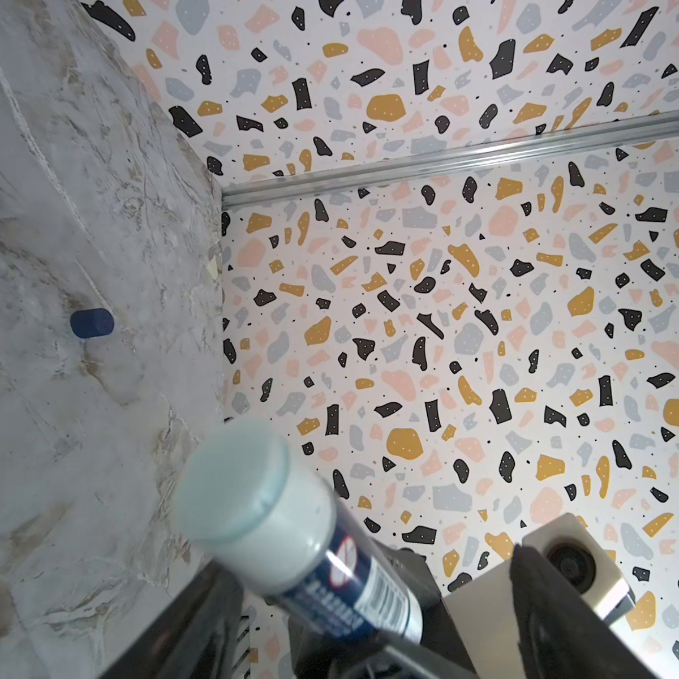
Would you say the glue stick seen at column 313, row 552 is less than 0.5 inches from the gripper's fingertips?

No

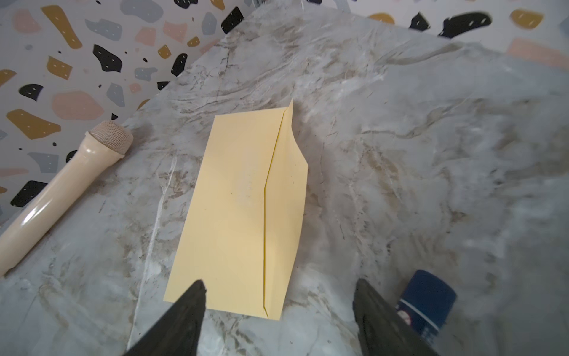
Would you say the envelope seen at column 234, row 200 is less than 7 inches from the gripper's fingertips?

Yes

